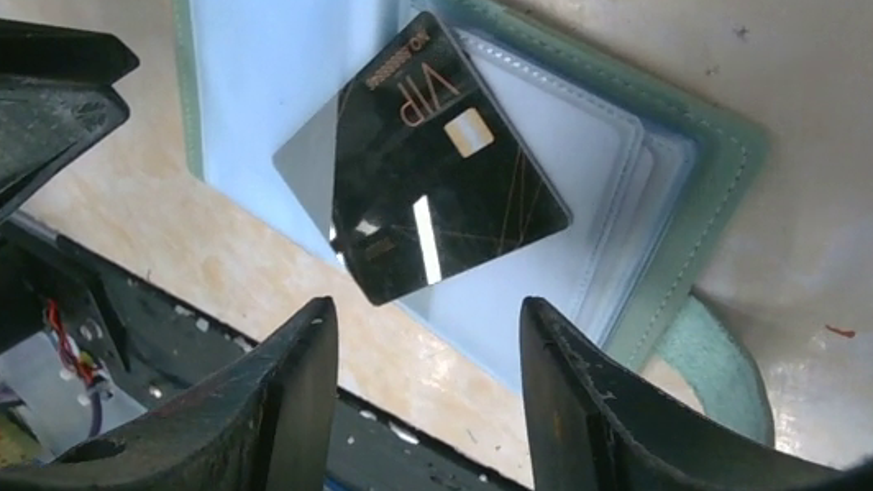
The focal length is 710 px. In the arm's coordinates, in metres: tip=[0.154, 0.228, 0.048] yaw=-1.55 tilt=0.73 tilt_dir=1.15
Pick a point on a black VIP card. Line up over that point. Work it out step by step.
Black VIP card: pixel (445, 201)
Going straight down, the gripper lands at: (508, 244)
Error right in the picture ≈ -0.018 m
Error up in the picture ≈ 0.005 m
Picture right, in the arm's axes = (cos(yaw), sin(yaw)) = (cos(-1.55), sin(-1.55)) = (0.021, -1.000)
Picture up, in the arm's axes = (-sin(yaw), cos(yaw)) = (1.000, 0.021)
Move = error right × picture right + error up × picture up = -0.018 × (0.021, -1.000) + 0.005 × (1.000, 0.021) = (0.005, 0.018) m
Target = tip + move = (0.154, 0.228) + (0.005, 0.018) = (0.159, 0.246) m
Length of the move = √(0.005² + 0.018²) = 0.019 m
Lined up before the move (within 0.02 m)? 0.019 < 0.02, so yes
